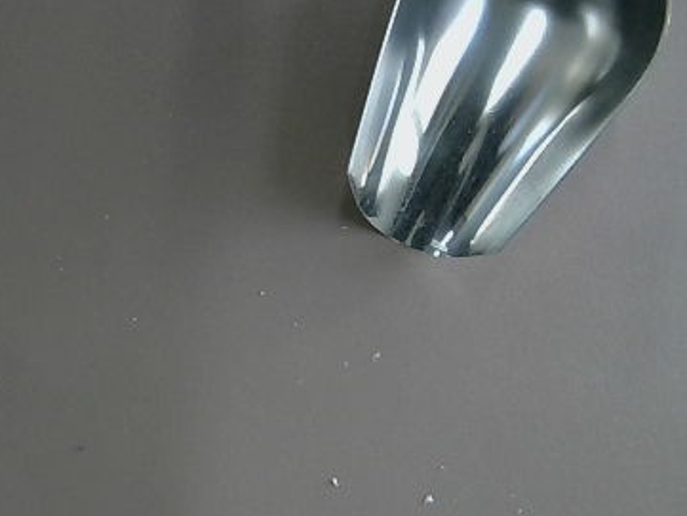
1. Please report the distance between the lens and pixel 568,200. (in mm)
375
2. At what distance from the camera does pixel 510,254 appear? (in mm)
372
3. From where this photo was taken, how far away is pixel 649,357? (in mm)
376
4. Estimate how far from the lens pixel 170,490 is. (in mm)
360
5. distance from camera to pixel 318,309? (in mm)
366
